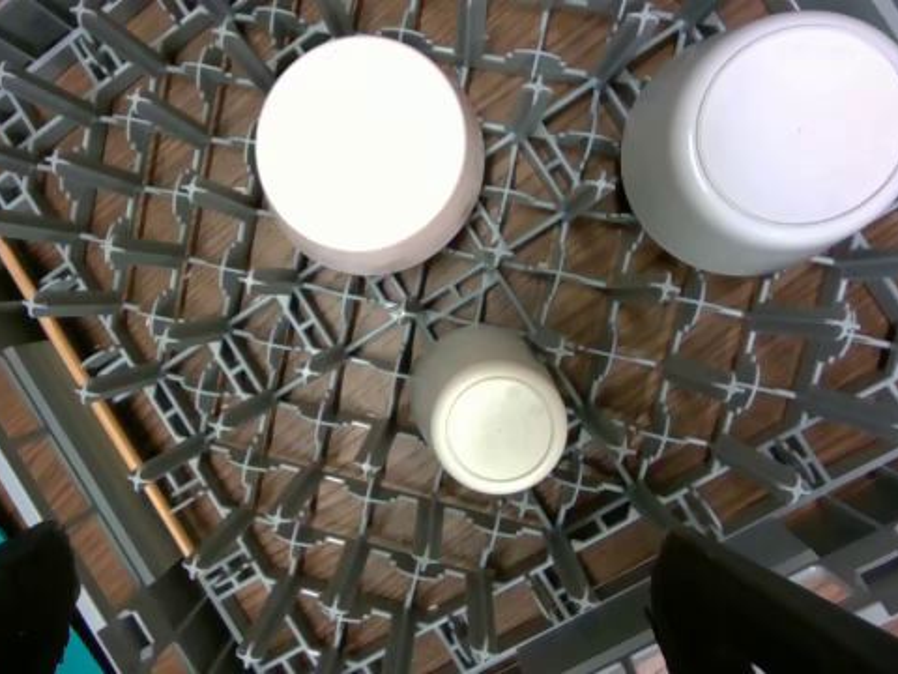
Which side edge, right or left, would the pale grey-white bowl seen at (x=781, y=139) leave the frame through if it took the longest horizontal path out? Left
Would a person facing the camera need to reach to their right to get the pale grey-white bowl seen at (x=781, y=139)? No
